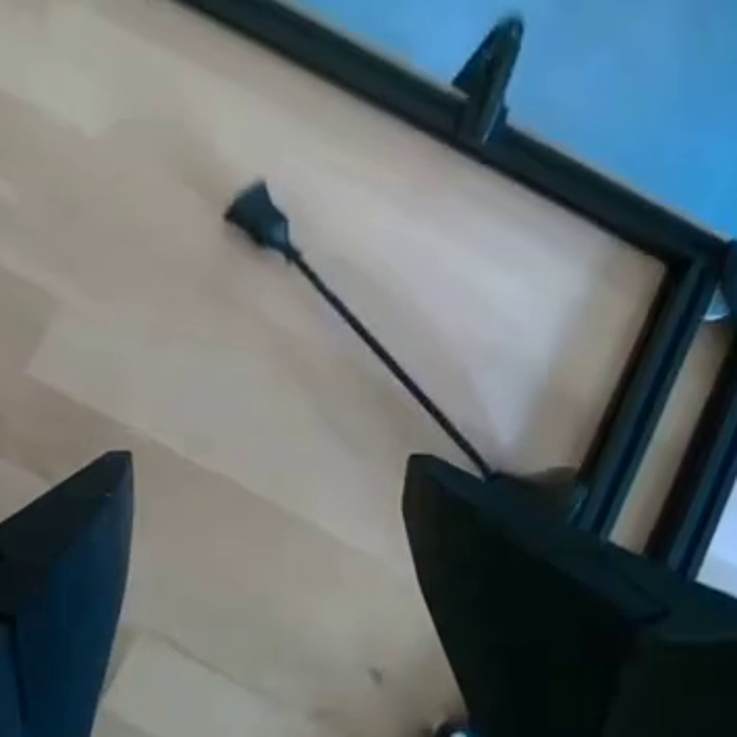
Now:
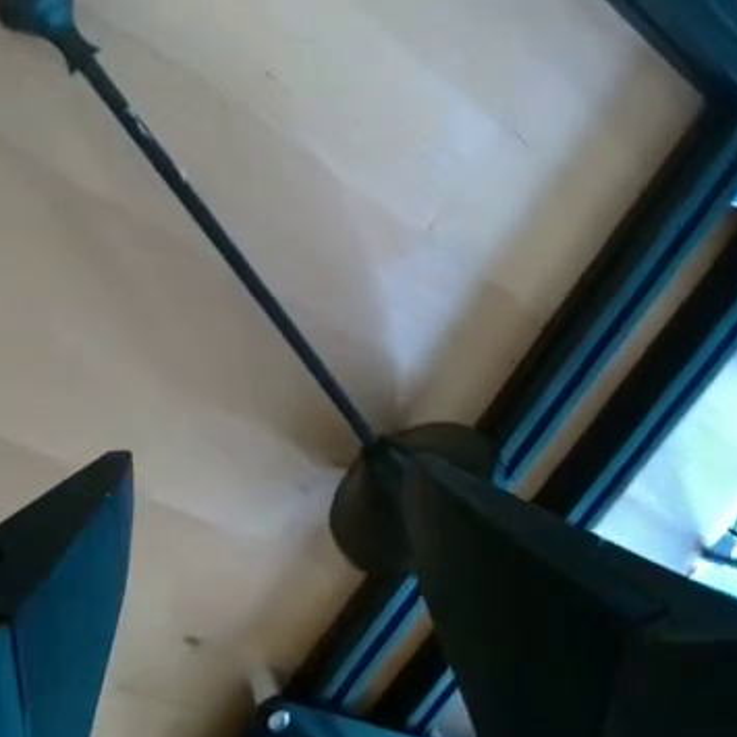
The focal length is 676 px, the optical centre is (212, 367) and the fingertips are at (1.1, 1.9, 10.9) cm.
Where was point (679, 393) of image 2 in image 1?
[724, 455]
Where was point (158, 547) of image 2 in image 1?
[339, 583]
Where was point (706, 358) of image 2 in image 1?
[734, 427]
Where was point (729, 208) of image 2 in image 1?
[704, 321]
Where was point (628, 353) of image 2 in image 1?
[677, 430]
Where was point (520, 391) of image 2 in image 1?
[599, 451]
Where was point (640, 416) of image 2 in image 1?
[700, 473]
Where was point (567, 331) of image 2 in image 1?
[619, 411]
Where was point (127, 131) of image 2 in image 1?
[320, 289]
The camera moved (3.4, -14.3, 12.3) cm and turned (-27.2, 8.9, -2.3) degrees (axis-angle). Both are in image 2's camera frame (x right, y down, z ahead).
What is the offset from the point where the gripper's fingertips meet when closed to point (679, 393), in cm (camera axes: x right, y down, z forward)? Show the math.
Match in image 1: (724, 455)
Lens distortion: small
Corrected for the turn = (724, 455) rotated by (27.2, -8.9, 2.3) degrees = (595, 149)
Disparity in y = 149 − 393 = -244 px
Pixels from centre = 149 − 367 = -218 px
Depth = (focal length × move down − pixels from centre × move ahead) / disparity = (676 × (-14.3) − (-218) × 12.3) / (-244) = (-9666.8 − (-2681.4)) / (-244) = -6985.4 / (-244) = 28.6 cm
Right of the camera ≈ 20.0 cm
Down from the camera ≈ 1.1 cm
From the fingertips = (right, down, depth) − fingertips = (20.0, 1.1, 28.6) − (1.1, 1.9, 10.9) = (18.9, -0.8, 17.7) cm
Between the fingers? no
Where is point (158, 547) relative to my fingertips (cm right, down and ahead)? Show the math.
Match in image 1: (339, 583)
Lens distortion: small
Corrected for the turn = (339, 583) rotated by (27.2, -8.9, 2.3) degrees = (226, 255)
Disparity in y = 255 − 547 = -292 px
Pixels from centre = 255 − 367 = -112 px
Depth = (focal length × move down − pixels from centre × move ahead) / disparity = (676 × (-14.3) − (-112) × 12.3) / (-292) = (-9666.8 − (-1377.6)) / (-292) = -8289.2 / (-292) = 28.4 cm
Right of the camera = (x − centre x) × depth / focal length = (158 − 212) × 28.4 / 676 = -2.3 cm
Down from the camera = (y − centre y) × depth / focal length = (547 − 367) × 28.4 / 676 = 7.6 cm
From the fingertips = (right, down, depth) − fingertips = (-2.3, 7.6, 28.4) − (1.1, 1.9, 10.9) = (-3.4, 5.7, 17.5) cm
Between the fingers? no
